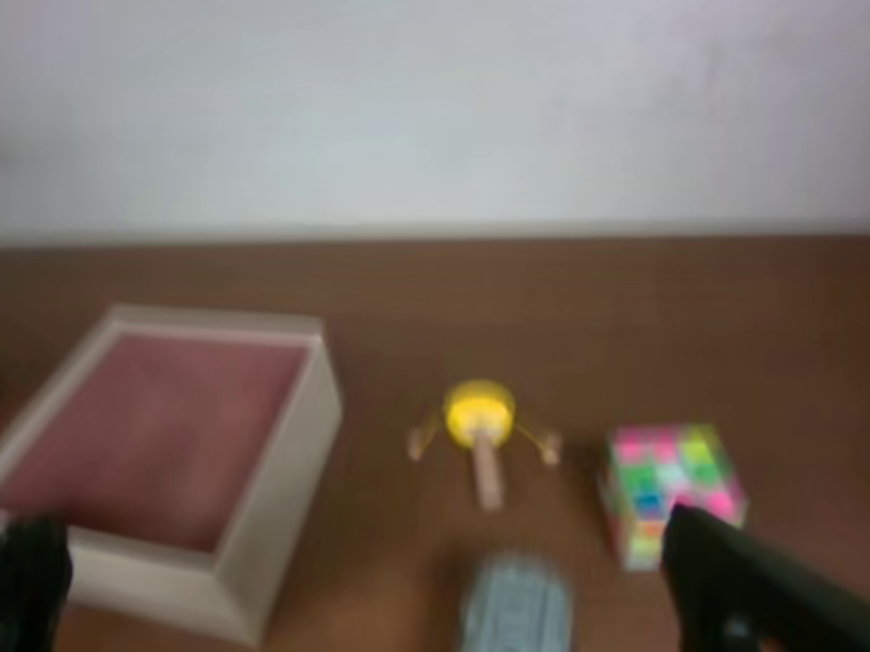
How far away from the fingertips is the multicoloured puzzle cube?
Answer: I'd put it at 31.9 centimeters.
